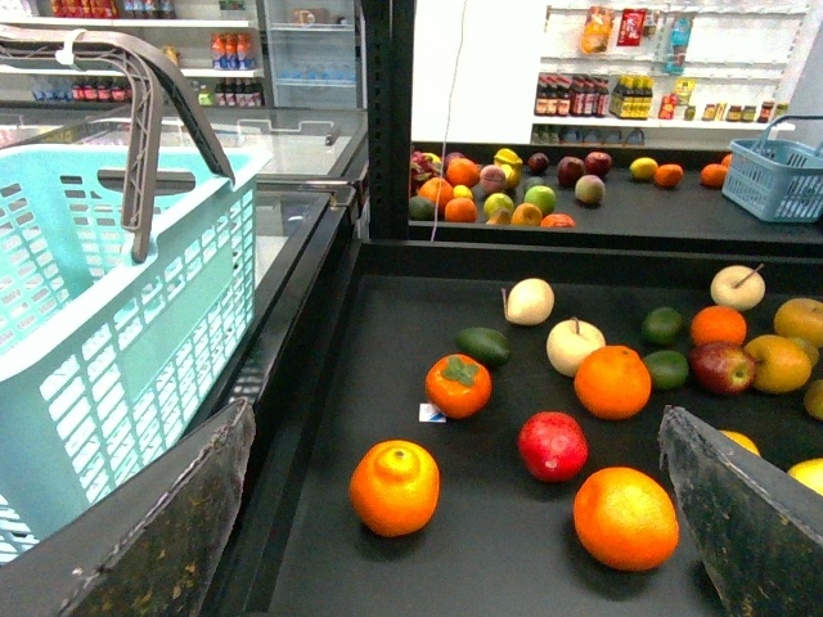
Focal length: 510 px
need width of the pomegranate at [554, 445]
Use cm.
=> I'd put it at 7.5cm.
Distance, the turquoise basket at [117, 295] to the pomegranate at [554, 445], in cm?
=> I'd say 44.8cm.
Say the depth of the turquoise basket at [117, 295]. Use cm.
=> Close to 27.9cm.
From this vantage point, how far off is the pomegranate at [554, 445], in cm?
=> The pomegranate at [554, 445] sits about 55.6cm away.
